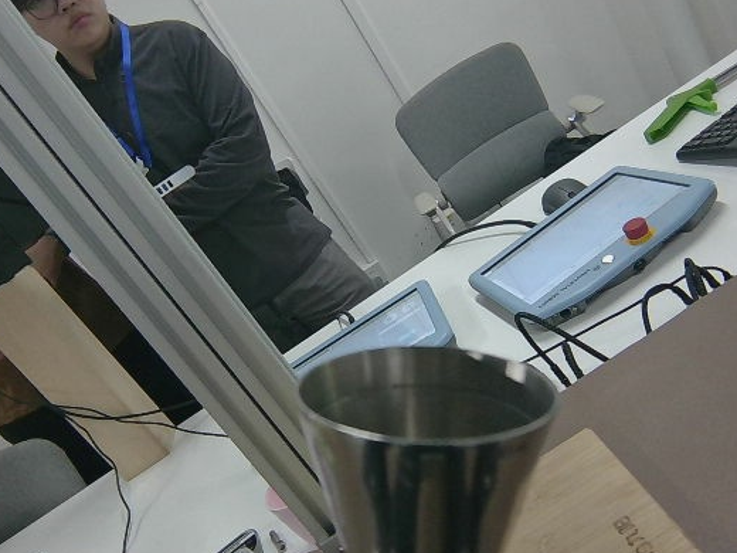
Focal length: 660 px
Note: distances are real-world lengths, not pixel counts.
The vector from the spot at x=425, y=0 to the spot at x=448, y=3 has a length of 8 cm.
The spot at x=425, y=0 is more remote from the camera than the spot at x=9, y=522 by 101 cm.
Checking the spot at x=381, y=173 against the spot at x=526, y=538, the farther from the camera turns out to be the spot at x=381, y=173.
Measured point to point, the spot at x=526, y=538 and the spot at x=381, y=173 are 208 cm apart.
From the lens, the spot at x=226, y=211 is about 136 cm away.
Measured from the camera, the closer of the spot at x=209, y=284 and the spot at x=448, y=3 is the spot at x=209, y=284.
